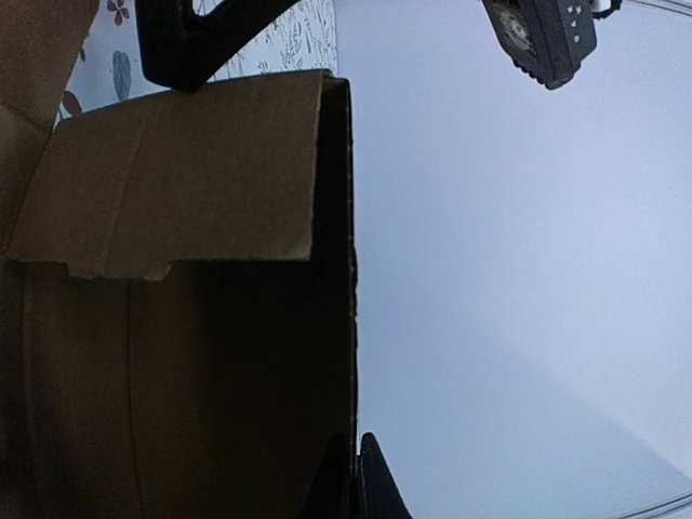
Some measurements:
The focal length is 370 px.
* **relative depth the spot at pixel (442, 440) wrt the spot at pixel (233, 285) (inches):** 19.5
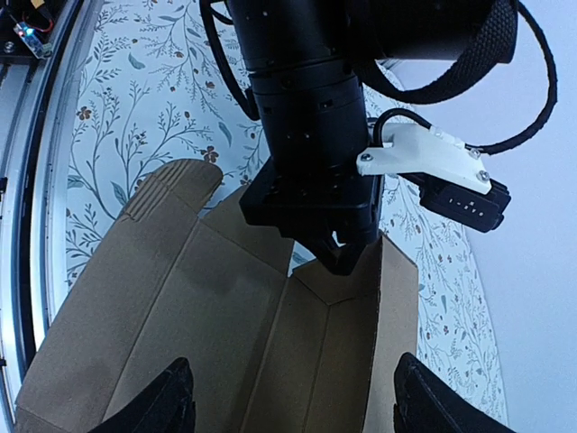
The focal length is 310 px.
* **relative depth the spot at pixel (246, 151) wrt the spot at pixel (49, 277) (inches):** 6.1
